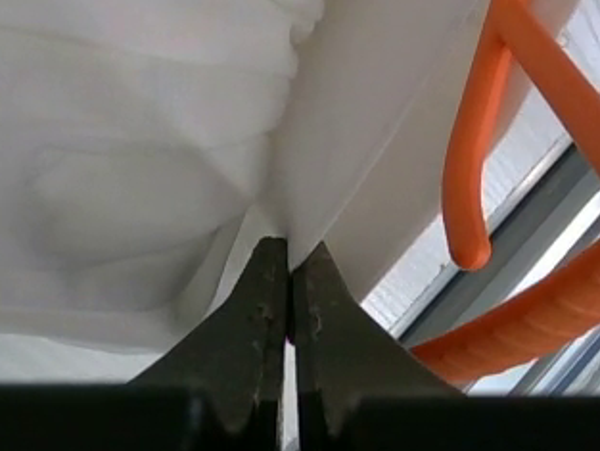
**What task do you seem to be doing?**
Handling white, fabric-like material

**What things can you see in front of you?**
I can see white, fabric-like material, curved orange bars, grey and white strips, and my dark gripper fingers.

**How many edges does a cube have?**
A cube has twelve edges.

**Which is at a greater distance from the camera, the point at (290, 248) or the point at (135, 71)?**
The point at (135, 71).

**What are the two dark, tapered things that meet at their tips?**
Your gripper's fingers

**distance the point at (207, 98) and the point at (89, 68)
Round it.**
3 cm.

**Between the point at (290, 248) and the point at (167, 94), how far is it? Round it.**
6 cm.

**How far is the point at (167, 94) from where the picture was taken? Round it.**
18 cm.

